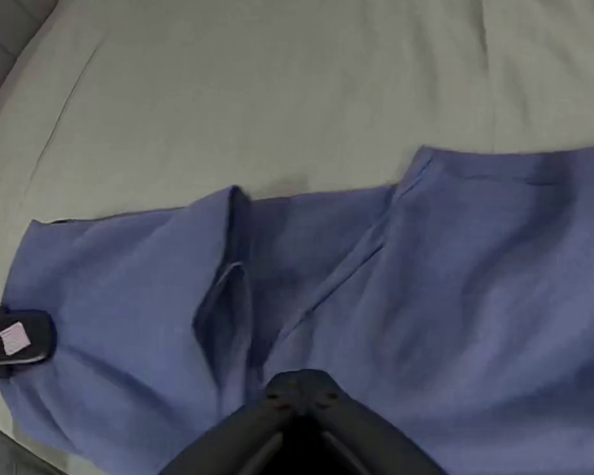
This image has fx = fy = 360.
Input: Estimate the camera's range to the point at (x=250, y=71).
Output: 27.1 cm
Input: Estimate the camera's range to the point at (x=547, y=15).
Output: 18.8 cm
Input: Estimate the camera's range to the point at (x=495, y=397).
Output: 13.8 cm
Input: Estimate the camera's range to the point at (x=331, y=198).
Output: 20.3 cm
